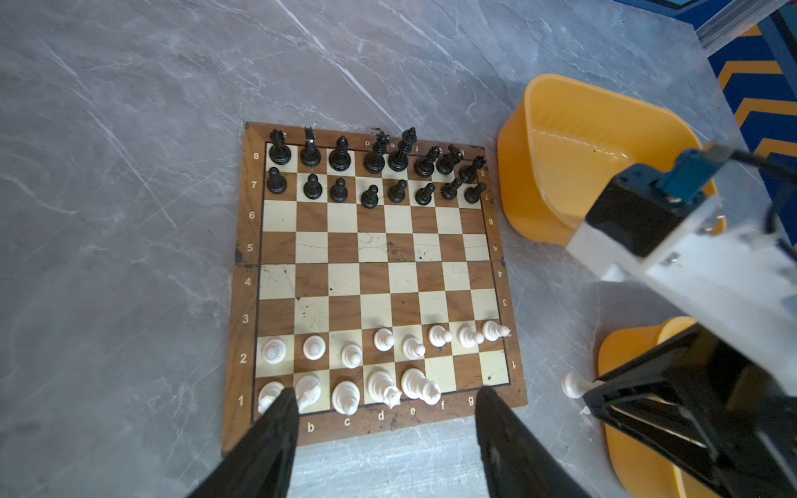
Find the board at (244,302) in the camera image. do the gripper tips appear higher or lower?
In the camera image, the gripper tips appear lower than the board at (244,302).

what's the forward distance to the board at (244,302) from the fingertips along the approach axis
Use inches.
About 4.2 inches along the axis.

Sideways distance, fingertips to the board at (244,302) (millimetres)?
105 millimetres left.

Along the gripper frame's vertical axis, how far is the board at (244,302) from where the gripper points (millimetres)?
Move the gripper 42 millimetres down.

